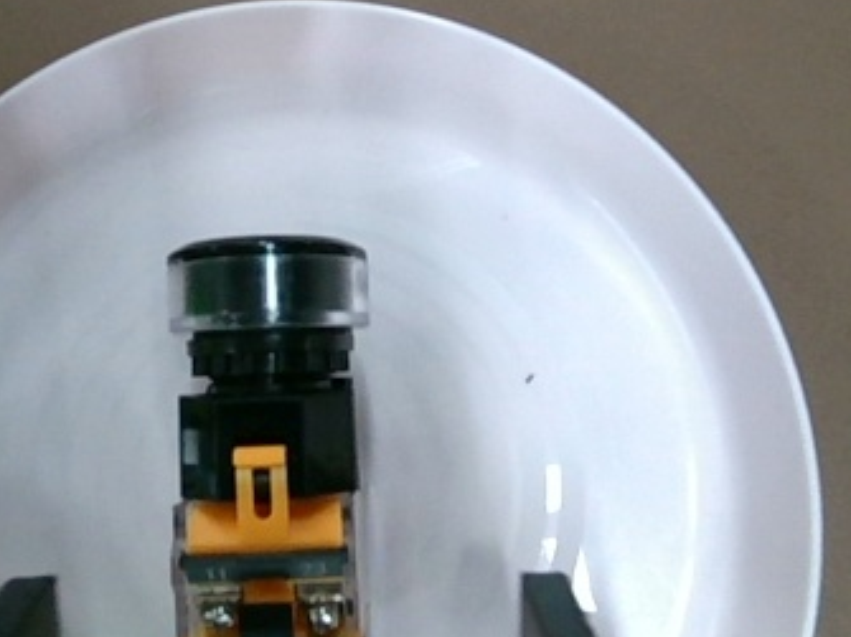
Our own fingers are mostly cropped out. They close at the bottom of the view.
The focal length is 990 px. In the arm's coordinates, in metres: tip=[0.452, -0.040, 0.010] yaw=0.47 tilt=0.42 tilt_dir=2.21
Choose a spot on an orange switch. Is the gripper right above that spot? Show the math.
Orange switch: pixel (268, 455)
Going straight down, the gripper lands at: (286, 612)
Error right in the picture ≈ -0.001 m
Error up in the picture ≈ 0.025 m
Picture right, in the arm's axes = (cos(yaw), sin(yaw)) = (cos(0.47), sin(0.47)) = (0.892, 0.453)
Picture up, in the arm's axes = (-sin(yaw), cos(yaw)) = (-0.453, 0.892)
Move = error right × picture right + error up × picture up = -0.001 × (0.892, 0.453) + 0.025 × (-0.453, 0.892) = (-0.012, 0.022) m
Target = tip + move = (0.452, -0.040) + (-0.012, 0.022) = (0.440, -0.018) m
Distance to move = √((-0.012)² + 0.022²) = 0.025 m
Lined up (within 0.02 m)? 0.025 ≥ 0.02, so no
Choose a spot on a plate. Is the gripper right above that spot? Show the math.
Plate: pixel (600, 303)
Going straight down, the gripper lands at: (286, 612)
Error right in the picture ≈ 0.059 m
Error up in the picture ≈ 0.055 m
Picture right, in the arm's axes = (cos(yaw), sin(yaw)) = (cos(0.47), sin(0.47)) = (0.892, 0.453)
Picture up, in the arm's axes = (-sin(yaw), cos(yaw)) = (-0.453, 0.892)
Move = error right × picture right + error up × picture up = 0.059 × (0.892, 0.453) + 0.055 × (-0.453, 0.892) = (0.028, 0.076) m
Target = tip + move = (0.452, -0.040) + (0.028, 0.076) = (0.480, 0.036) m
Distance to move = √(0.028² + 0.076²) = 0.081 m
Lined up (within 0.02 m)? 0.081 ≥ 0.02, so no
